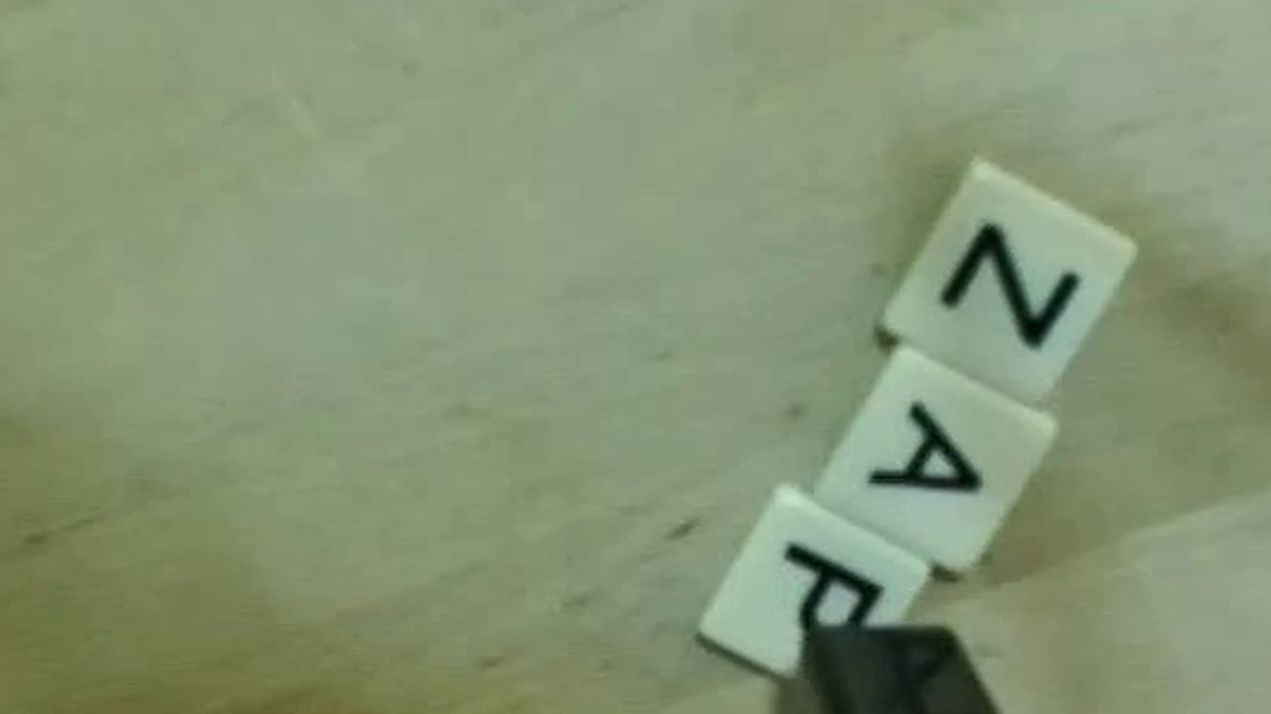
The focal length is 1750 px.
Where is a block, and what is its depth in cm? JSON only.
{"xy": [1012, 282], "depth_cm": 17.4}
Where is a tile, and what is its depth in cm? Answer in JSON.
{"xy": [822, 572], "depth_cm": 18.5}
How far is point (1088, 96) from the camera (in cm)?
16.9
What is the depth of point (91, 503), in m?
0.188
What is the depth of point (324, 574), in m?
0.190
